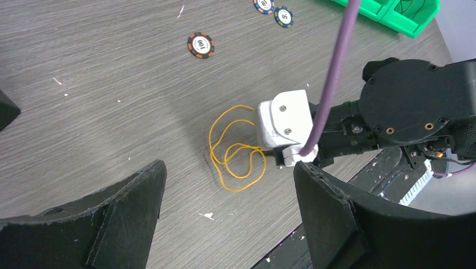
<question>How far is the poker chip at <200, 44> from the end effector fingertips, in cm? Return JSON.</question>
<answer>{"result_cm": 26.0}</answer>
